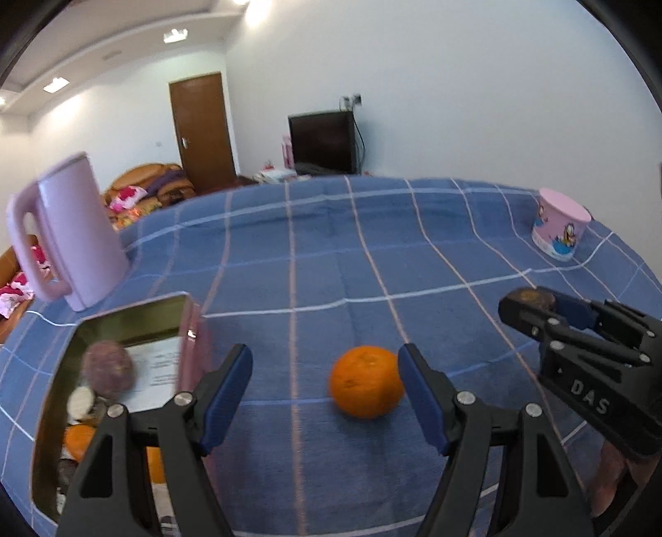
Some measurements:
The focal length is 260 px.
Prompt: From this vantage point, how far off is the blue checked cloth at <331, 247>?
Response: Roughly 305 mm.

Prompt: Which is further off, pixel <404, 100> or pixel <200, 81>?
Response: Pixel <200, 81>.

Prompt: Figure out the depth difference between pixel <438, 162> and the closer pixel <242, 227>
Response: Roughly 746 mm.

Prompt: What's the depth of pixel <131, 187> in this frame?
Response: Roughly 2408 mm.

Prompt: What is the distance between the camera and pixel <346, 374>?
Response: Roughly 135 mm.

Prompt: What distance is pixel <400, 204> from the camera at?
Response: Roughly 327 mm.

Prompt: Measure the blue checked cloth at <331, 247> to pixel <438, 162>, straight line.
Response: Roughly 1109 mm.

